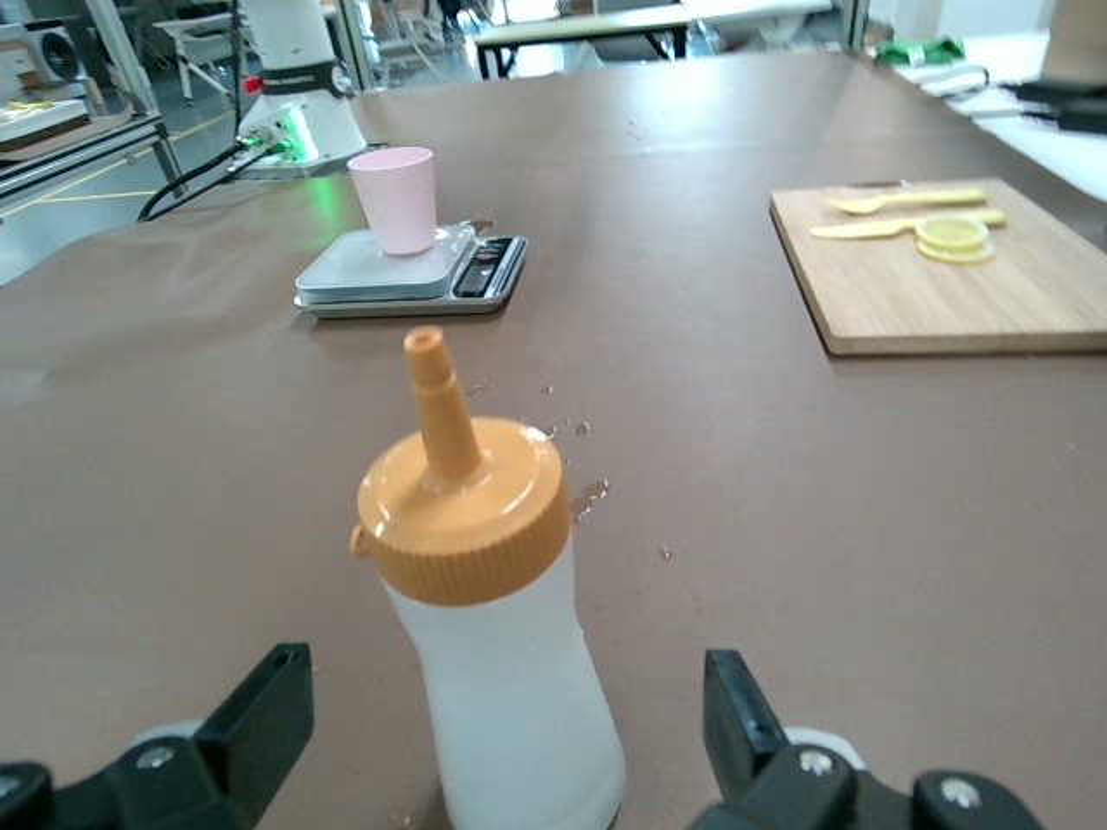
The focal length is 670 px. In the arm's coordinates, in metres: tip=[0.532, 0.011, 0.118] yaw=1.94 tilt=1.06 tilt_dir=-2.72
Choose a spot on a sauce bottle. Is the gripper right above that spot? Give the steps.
Sauce bottle: at (499, 666)
Spot straight below the gripper: below the image
Error right in the image: about -0.006 m
Error up in the image: about 0.007 m
Image right, in the arm's axes = (cos(yaw), sin(yaw)) = (cos(1.94), sin(1.94)) = (-0.361, 0.933)
Image up, in the arm's axes = (-sin(yaw), cos(yaw)) = (-0.933, -0.361)
Move = error right * image right + error up * image up = -0.006 * (-0.361, 0.933) + 0.007 * (-0.933, -0.361) = (-0.004, -0.008) m
Goal = tip + move = (0.532, 0.011) + (-0.004, -0.008) = (0.528, 0.003) m
Distance to move = sqrt((-0.004)^2 + (-0.008)^2) = 0.009 m
Lined up (within 0.02 m)? 0.009 < 0.02, so yes
